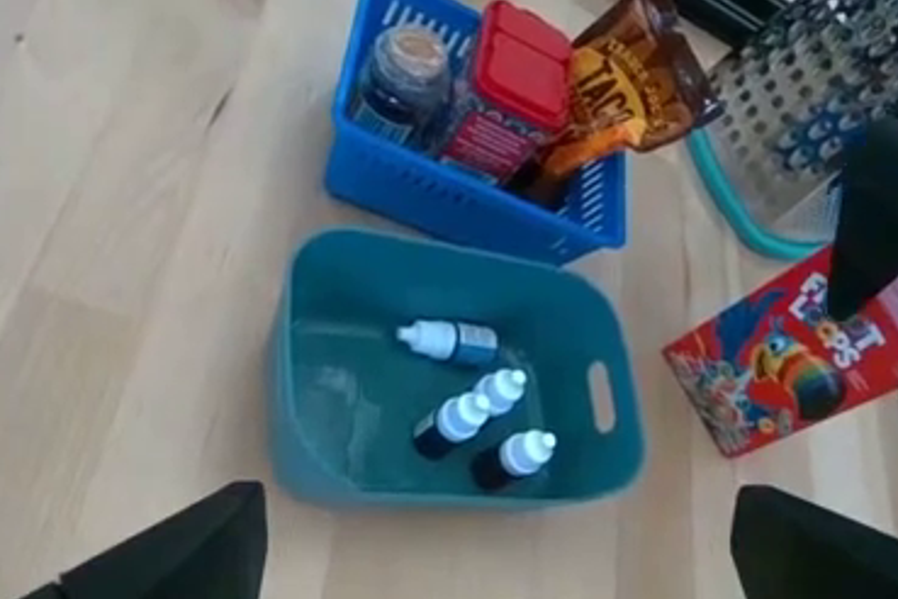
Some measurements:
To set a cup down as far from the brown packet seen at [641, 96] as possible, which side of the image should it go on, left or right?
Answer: Left
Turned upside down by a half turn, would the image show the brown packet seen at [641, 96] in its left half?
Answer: Yes
